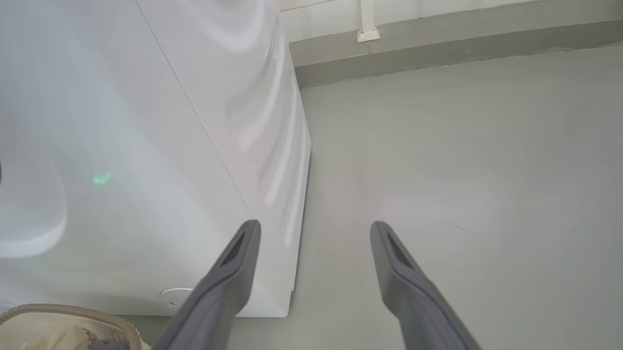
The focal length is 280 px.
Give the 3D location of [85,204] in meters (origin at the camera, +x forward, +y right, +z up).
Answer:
(0.230, -0.194, -0.025)

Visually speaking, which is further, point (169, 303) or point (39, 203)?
point (169, 303)

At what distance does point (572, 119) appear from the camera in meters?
0.633

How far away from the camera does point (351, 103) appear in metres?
0.867

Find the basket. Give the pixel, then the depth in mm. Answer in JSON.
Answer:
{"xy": [58, 310], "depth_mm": 343}

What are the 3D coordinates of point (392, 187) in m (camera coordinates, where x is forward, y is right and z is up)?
(0.586, 0.168, -0.026)

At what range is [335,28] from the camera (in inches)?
42.74

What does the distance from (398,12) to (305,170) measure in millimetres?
799

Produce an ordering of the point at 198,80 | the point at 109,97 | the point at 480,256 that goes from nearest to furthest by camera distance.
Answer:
the point at 109,97 < the point at 198,80 < the point at 480,256

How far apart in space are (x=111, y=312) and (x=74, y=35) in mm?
469

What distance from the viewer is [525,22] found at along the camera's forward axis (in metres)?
0.872

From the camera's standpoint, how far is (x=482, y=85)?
801 mm

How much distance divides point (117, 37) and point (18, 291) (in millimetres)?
506

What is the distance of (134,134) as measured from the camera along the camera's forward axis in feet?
0.579

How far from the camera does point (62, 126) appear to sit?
176mm

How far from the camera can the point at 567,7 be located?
2.986 feet

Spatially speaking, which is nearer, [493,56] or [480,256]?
[480,256]

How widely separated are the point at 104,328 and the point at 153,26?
1.221 feet

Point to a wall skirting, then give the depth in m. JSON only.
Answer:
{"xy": [454, 54], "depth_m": 0.896}
